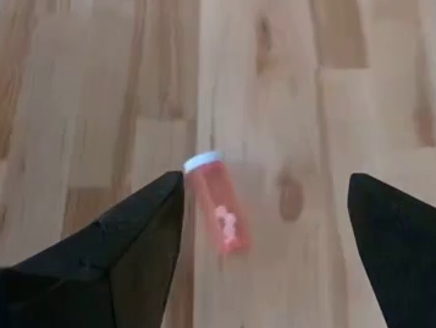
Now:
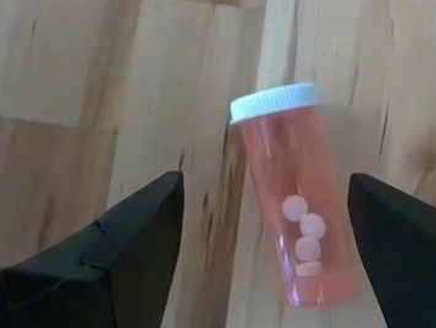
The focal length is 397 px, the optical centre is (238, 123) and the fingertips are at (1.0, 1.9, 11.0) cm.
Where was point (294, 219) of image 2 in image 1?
[221, 216]
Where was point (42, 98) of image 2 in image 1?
[91, 175]
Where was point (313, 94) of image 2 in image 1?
[224, 155]
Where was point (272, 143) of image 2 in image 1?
[207, 180]
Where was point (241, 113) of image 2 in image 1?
[189, 167]
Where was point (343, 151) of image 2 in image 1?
[241, 182]
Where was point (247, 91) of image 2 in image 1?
[191, 156]
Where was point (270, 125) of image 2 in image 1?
[205, 172]
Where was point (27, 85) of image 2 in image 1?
[83, 170]
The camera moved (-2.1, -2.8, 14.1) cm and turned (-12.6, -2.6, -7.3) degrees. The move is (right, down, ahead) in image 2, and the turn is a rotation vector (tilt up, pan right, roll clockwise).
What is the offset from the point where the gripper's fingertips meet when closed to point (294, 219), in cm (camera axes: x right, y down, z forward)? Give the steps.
Match in image 1: (221, 216)
Lens distortion: small
Corrected for the turn = (221, 216) rotated by (12.6, 2.6, 7.3) degrees = (233, 126)
Parallax in y = 126 - 219 = -93 px
Pixels from centre = 126 - 123 = 3 px
Depth = (focal length * move down - pixels from centre * move ahead) / parallax = (397 * (-2.8) - 3 * 14.1) / (-93) = (-1111.6 - 42.3) / (-93) = -1153.9 / (-93) = 12.4 cm
Right of the camera = (x - centre x) * depth / focal length = (294 - 238) * 12.4 / 397 = 1.7 cm
Down from the camera = (y - centre y) * depth / focal length = (219 - 123) * 12.4 / 397 = 3.0 cm
From the fingertips = (right, down, depth) - fingertips = (1.7, 3.0, 12.4) - (1.0, 1.9, 11.0) = (0.7, 1.1, 1.4) cm
Between the fingers? maybe
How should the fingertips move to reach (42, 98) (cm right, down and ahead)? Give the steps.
Match in image 1: (91, 175)
Lens distortion: small
Corrected for the turn = (91, 175) rotated by (12.6, 2.6, 7.3) degrees = (111, 70)
Parallax in x = 111 - 42 = 69 px
Pixels from centre = 111 - 238 = -127 px
Depth = (focal length * move right - pixels from centre * move ahead) / parallax = (397 * (-2.1) - (-127) * 14.1) / 69 = (-833.7 - (-1790.7)) / 69 = 957 / 69 = 13.9 cm
Right of the camera = (x - centre x) * depth / focal length = (42 - 238) * 13.9 / 397 = -6.9 cm
Down from the camera = (y - centre y) * depth / focal length = (98 - 123) * 13.9 / 397 = -0.9 cm
From the fingertips = (right, down, depth) - fingertips = (-6.9, -0.9, 13.9) - (1.0, 1.9, 11.0) = (-7.9, -2.8, 2.9) cm
Between the fingers? no
